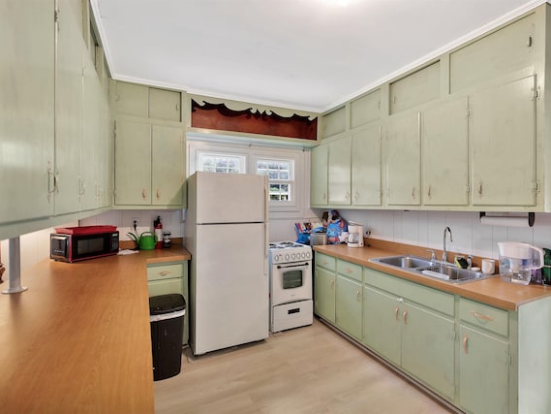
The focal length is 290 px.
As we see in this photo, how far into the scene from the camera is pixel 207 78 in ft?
9.82

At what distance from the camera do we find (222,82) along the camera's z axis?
10.2 ft

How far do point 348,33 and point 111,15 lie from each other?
5.47ft

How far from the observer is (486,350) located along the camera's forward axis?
1.82 meters

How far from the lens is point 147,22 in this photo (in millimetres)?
2075

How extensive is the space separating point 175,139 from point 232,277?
1639 millimetres

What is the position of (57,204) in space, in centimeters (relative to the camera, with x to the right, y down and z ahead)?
(-82, -1, 111)

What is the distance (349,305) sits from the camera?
120 inches

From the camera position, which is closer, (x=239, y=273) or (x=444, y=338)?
(x=444, y=338)

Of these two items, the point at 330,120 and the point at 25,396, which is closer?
the point at 25,396

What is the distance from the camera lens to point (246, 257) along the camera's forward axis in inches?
118

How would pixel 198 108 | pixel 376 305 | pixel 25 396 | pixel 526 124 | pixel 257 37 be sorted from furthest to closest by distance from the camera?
pixel 198 108, pixel 376 305, pixel 257 37, pixel 526 124, pixel 25 396

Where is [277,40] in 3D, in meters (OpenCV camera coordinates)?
(0.02, -1.30, 2.26)

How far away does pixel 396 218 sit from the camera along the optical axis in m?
3.26

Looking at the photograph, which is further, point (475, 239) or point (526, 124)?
point (475, 239)

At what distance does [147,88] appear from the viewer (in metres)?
3.13

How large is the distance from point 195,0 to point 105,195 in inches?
65.4

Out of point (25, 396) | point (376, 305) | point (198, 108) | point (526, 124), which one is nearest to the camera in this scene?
point (25, 396)

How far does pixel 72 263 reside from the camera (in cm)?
245

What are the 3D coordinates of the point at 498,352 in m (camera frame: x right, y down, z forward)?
(1.37, 0.89, 1.76)

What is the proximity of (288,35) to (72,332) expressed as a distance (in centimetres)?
227

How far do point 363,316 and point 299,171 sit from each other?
217cm

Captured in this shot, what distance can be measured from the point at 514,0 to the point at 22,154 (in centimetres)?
268
